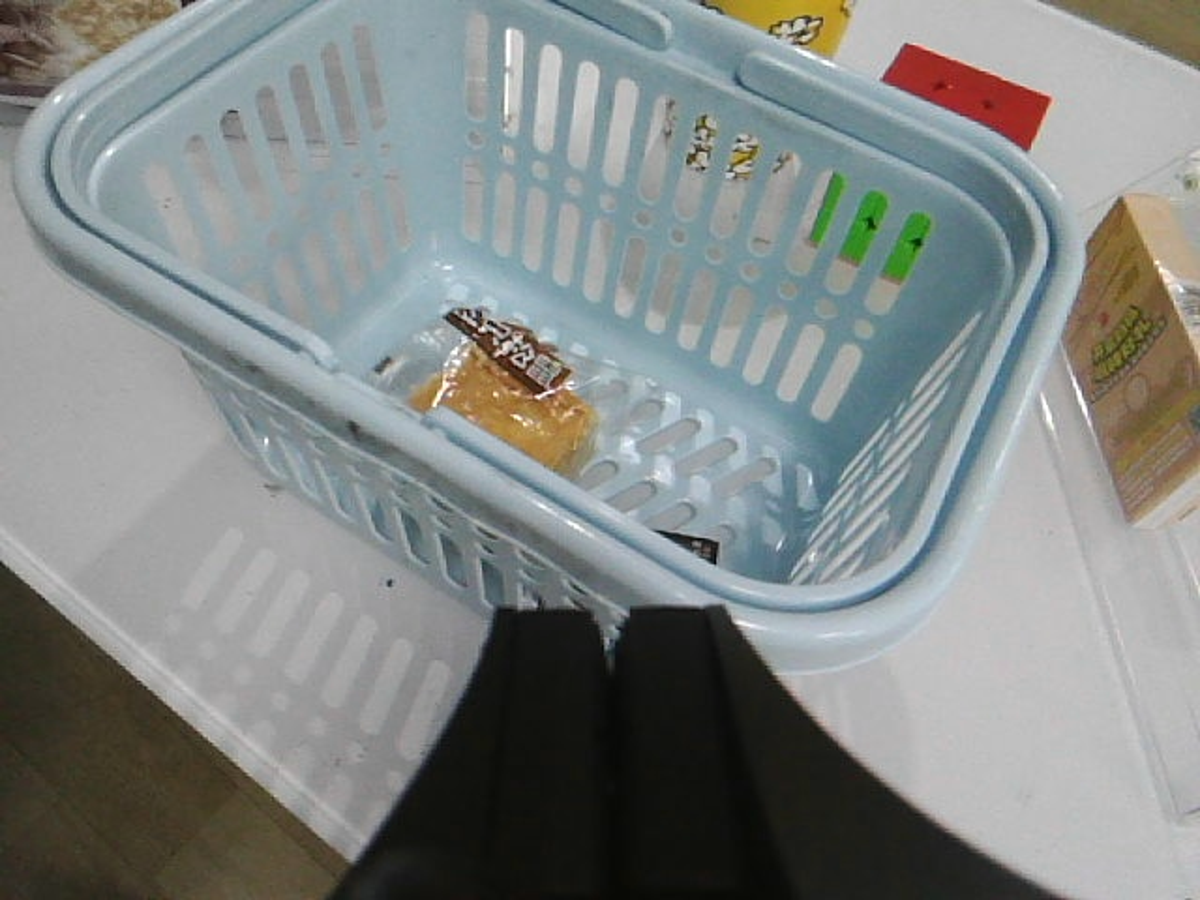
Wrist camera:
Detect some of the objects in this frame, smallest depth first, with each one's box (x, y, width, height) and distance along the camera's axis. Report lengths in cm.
1. light blue plastic basket: [17, 0, 1063, 668]; 40.3 cm
2. packaged brown snack: [375, 308, 246, 166]; 41.3 cm
3. clear plastic tray: [1042, 154, 158, 671]; 45.6 cm
4. brown cardboard box: [1065, 195, 135, 332]; 46.8 cm
5. red box: [883, 43, 169, 107]; 50.8 cm

